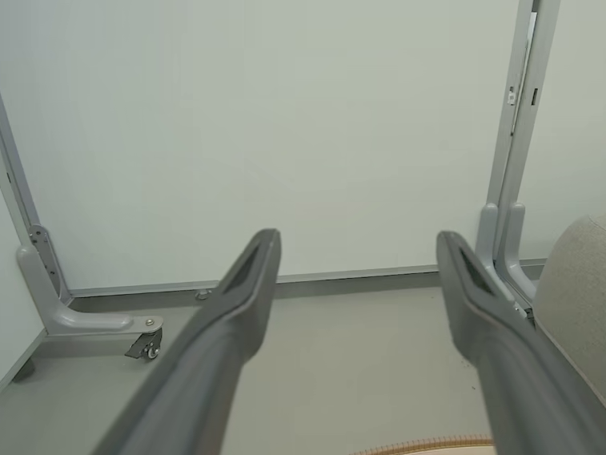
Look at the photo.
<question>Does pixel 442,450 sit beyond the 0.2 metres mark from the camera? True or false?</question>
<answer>True.</answer>
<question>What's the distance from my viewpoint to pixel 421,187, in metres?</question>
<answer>Approx. 0.840 metres.</answer>
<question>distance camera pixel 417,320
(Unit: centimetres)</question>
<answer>Approx. 87.2 centimetres.</answer>
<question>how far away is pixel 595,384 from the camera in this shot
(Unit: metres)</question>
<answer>Approx. 0.528 metres.</answer>
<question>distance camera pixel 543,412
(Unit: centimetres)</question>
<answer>Approx. 5.8 centimetres.</answer>
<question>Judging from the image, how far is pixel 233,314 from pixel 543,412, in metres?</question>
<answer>Approx. 0.057 metres.</answer>
